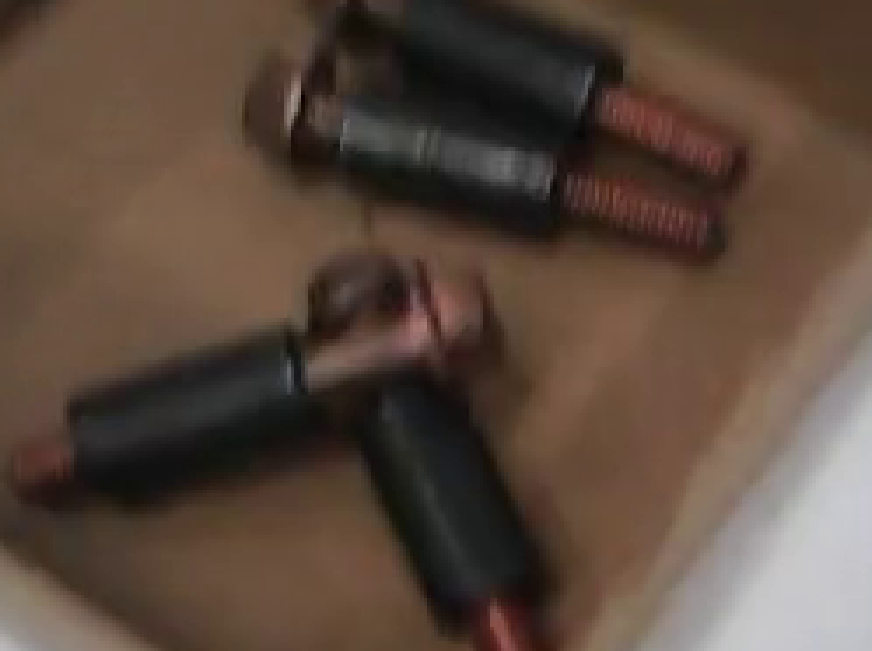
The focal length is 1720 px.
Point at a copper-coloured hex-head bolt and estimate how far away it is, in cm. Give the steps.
Pixel: (558, 75)
Opposite edges: (509, 108), (548, 22)
Size in the image = sqrt((548 - 509)^2 + (108 - 22)^2) = 94 px
Real size ≈ 1.5 cm
Depth = focal length * real size / size in the image = 1720 * 1.5 / 94 = 27.4 cm
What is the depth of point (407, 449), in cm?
25.6
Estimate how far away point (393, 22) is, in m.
0.29
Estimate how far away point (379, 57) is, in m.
0.30
